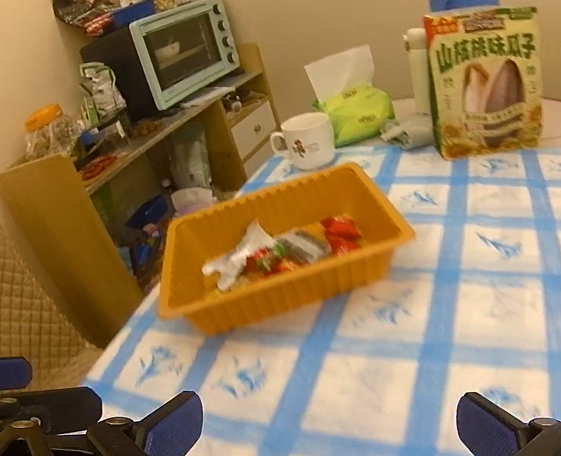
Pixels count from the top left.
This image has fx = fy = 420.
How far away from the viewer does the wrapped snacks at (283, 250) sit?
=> 53.8 cm
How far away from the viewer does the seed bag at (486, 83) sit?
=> 59.4 cm
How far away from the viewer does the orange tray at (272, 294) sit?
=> 44.2 cm
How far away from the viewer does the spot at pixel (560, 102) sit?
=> 80.0 cm
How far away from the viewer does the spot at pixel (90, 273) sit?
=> 109.4 cm
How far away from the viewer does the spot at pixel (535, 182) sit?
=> 55.7 cm
